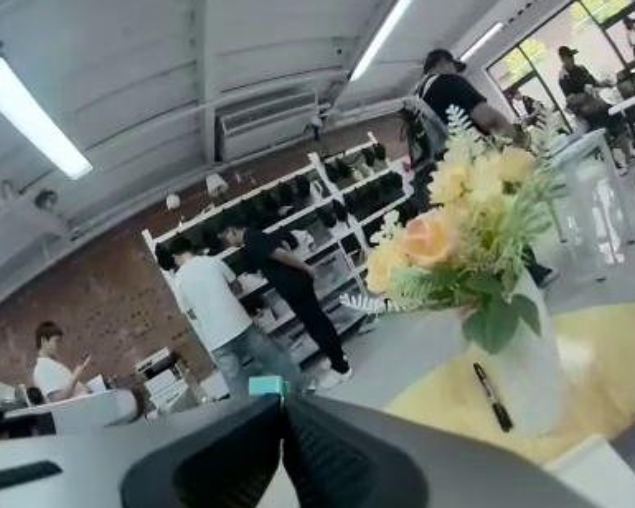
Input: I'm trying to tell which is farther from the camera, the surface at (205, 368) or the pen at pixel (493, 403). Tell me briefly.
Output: The surface at (205, 368) is further away.
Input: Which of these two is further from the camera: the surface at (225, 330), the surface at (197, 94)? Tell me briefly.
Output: That's the surface at (197, 94).
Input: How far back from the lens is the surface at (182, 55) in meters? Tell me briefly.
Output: I'd say 1.51 m.
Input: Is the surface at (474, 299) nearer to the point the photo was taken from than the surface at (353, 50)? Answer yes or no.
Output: yes
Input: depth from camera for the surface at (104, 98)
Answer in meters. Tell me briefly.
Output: Looks like 1.35 m.
